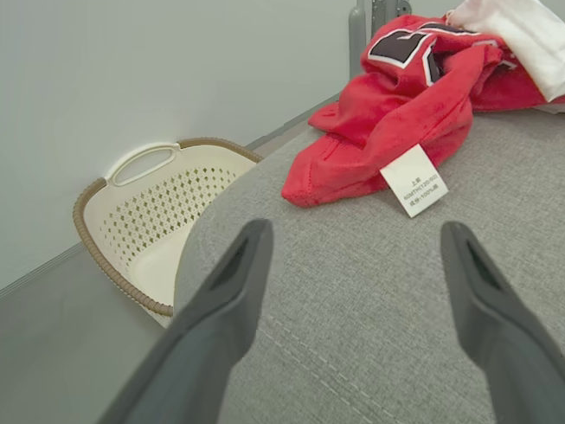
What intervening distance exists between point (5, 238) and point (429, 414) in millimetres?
583

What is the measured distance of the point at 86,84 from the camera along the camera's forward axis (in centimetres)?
55.9

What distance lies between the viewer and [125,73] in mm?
587

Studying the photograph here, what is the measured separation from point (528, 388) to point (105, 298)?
0.653m

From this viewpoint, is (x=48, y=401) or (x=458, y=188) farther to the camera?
(x=48, y=401)

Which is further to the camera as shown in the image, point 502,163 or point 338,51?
point 338,51

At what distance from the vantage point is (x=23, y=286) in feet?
2.196

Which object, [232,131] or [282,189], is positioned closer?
[282,189]

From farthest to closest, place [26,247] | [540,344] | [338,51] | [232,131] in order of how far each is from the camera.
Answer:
[338,51] → [232,131] → [26,247] → [540,344]

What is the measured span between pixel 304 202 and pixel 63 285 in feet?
1.800

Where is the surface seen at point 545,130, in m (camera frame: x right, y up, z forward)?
(0.176, 0.055, 0.264)

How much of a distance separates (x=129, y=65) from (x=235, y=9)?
0.621ft

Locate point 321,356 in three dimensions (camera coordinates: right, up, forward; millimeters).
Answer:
(19, -69, 200)

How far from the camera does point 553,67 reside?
0.230 metres

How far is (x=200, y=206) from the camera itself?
2.425 feet

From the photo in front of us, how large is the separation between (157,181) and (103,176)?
0.247 feet

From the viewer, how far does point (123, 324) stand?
60.4cm

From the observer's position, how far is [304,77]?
834 mm

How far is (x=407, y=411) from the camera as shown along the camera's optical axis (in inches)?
6.87

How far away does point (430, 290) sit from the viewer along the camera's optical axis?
0.198 meters

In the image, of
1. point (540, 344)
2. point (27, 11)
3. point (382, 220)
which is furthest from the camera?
point (27, 11)

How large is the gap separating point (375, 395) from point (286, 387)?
4.7cm

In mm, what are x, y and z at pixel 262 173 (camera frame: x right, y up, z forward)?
(-13, 27, 300)
